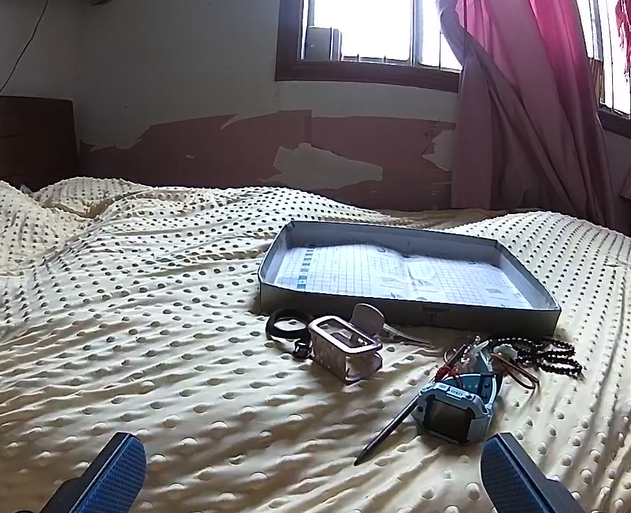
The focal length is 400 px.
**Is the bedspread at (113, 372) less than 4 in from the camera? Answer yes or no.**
No.

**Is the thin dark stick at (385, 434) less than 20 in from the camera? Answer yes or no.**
Yes.

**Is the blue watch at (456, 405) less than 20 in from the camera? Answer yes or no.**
Yes.

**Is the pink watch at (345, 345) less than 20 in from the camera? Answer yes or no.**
Yes.

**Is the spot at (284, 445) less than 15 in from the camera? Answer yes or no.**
Yes.

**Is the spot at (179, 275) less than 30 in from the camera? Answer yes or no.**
Yes.

